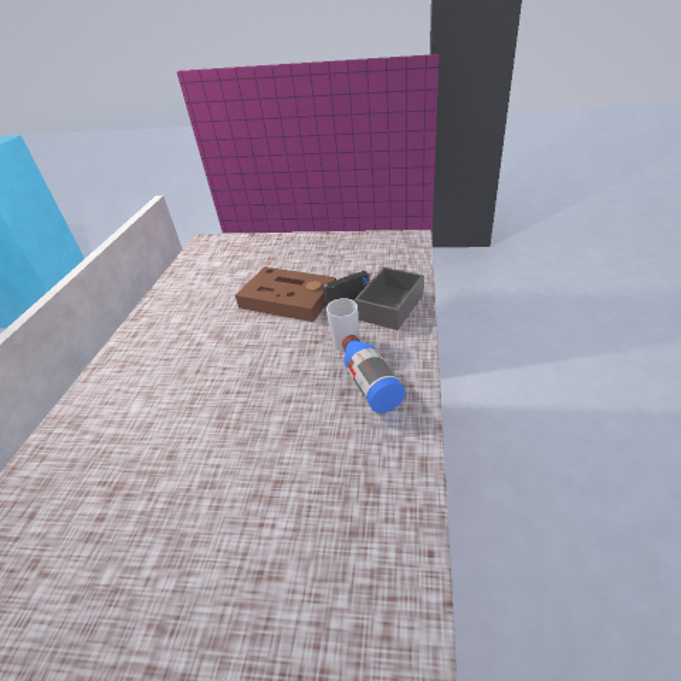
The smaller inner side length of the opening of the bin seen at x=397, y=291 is 7.9 centimetres.
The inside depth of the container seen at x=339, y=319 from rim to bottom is 7.1 centimetres.
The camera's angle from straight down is 51°.
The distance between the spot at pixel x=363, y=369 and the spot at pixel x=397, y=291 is 29.0 centimetres.
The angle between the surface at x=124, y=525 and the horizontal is 0°.
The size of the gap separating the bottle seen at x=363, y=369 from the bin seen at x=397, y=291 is 8.1 centimetres.
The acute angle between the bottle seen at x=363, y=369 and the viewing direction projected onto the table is 17°.
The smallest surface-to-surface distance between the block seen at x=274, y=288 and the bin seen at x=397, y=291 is 7.6 centimetres.
